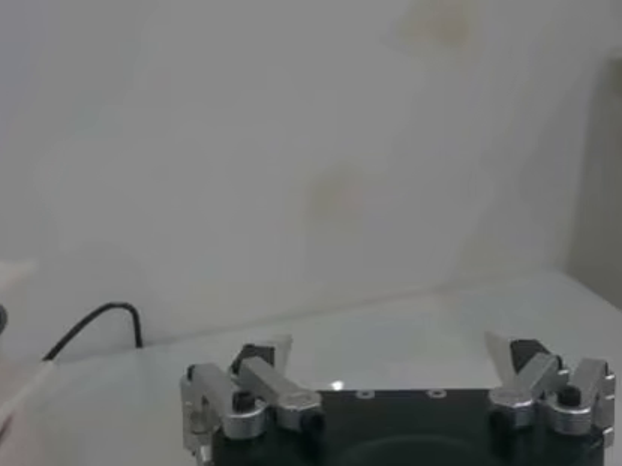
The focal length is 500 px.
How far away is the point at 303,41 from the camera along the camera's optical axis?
20.80 inches

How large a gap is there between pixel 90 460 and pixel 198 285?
0.697 ft

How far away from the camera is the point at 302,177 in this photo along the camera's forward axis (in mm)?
564

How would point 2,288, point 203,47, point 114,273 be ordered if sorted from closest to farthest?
1. point 2,288
2. point 203,47
3. point 114,273

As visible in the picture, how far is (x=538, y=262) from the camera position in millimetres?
611

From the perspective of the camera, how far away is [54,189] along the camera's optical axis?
550mm

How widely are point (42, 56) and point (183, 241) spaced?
9.03 inches

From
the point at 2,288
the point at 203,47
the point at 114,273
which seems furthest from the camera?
the point at 114,273

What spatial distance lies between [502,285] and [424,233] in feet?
0.389

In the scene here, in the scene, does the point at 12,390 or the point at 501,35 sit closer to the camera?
the point at 12,390

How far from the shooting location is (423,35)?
535mm

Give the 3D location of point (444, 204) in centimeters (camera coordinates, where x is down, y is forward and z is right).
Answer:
(-3.4, 58.3, 16.1)

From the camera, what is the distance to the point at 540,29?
540 millimetres

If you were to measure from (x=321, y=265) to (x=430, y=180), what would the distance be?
165mm

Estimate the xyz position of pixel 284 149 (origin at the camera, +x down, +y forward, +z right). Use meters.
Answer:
(-0.093, 0.555, -0.029)

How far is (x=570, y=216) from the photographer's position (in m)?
0.598

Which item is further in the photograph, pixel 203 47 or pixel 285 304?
pixel 285 304

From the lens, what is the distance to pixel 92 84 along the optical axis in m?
0.527

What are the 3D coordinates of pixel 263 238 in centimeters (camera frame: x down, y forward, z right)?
(0.7, 57.9, -5.4)

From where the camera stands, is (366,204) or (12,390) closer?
(12,390)

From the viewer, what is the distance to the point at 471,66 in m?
0.546

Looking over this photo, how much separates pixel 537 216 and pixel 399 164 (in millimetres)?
194

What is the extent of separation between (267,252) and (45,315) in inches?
10.06
